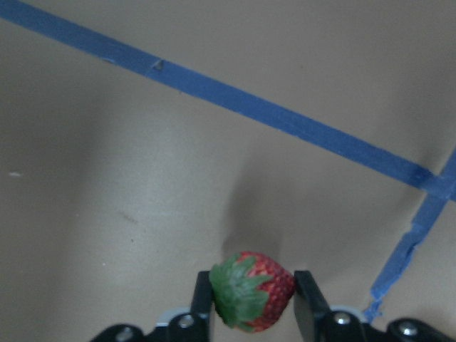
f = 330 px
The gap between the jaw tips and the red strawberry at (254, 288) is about 33 millimetres.
